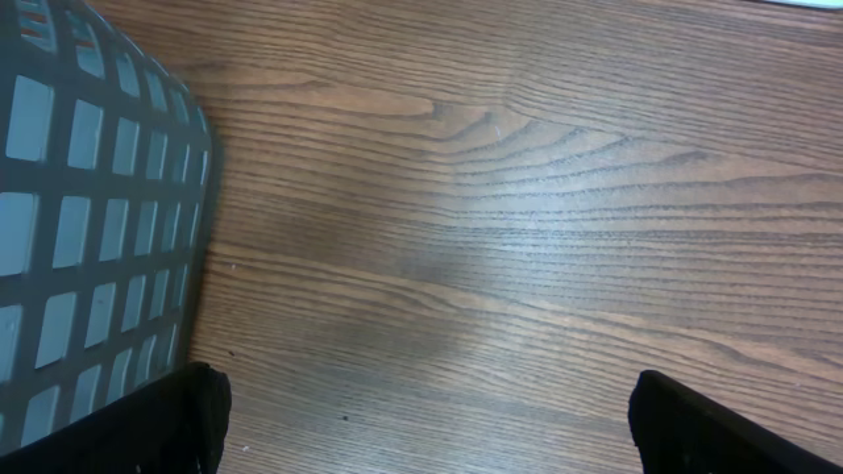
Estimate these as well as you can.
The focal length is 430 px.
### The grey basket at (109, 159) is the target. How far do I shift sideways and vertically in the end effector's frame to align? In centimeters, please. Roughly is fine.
12 to the left, 3 up

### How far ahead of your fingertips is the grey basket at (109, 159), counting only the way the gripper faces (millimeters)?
92

